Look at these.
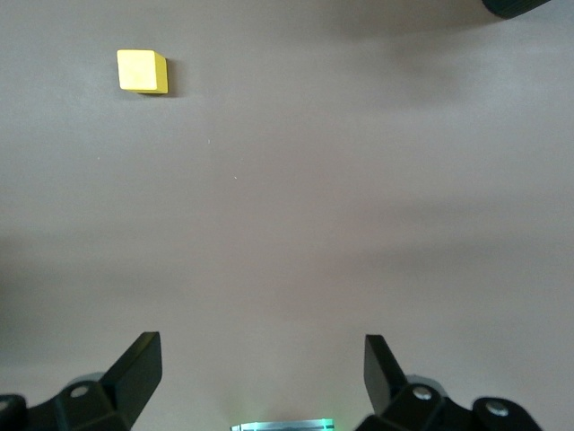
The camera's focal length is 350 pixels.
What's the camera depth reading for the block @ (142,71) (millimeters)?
457
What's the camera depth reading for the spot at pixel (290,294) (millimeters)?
590
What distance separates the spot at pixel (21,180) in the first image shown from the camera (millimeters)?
537
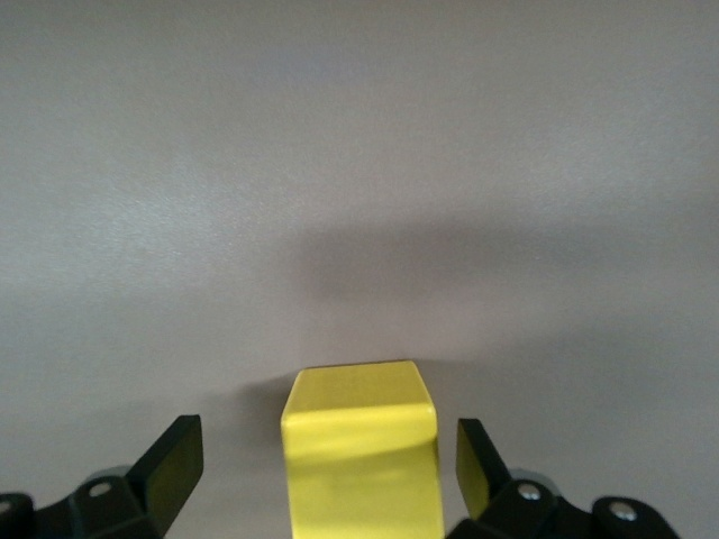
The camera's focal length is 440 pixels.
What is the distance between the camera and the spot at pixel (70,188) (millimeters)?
173
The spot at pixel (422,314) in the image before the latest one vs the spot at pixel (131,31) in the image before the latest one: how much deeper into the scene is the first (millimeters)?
115
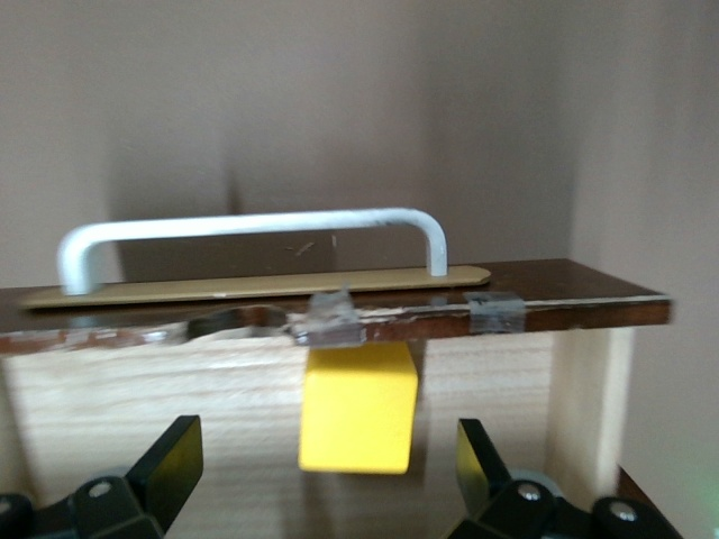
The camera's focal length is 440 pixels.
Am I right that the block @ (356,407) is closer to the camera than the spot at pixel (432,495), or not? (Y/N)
Y.
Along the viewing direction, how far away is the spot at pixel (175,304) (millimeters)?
181
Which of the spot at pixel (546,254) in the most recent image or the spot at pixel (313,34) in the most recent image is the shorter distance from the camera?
spot at pixel (313,34) in the most recent image
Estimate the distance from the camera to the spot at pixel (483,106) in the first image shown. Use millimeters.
520
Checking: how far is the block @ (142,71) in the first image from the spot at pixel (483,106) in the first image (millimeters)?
494
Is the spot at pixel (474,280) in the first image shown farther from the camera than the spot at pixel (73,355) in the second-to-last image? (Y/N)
Y.
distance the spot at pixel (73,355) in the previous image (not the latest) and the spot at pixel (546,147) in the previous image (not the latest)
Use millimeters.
212
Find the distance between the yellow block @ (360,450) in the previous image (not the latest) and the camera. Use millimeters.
134
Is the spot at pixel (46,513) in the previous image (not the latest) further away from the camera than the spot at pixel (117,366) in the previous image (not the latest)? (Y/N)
N.
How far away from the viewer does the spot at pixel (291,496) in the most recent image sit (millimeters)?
258
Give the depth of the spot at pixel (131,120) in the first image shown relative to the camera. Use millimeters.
518
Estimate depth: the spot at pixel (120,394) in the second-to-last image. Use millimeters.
181
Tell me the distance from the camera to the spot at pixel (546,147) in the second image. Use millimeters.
174
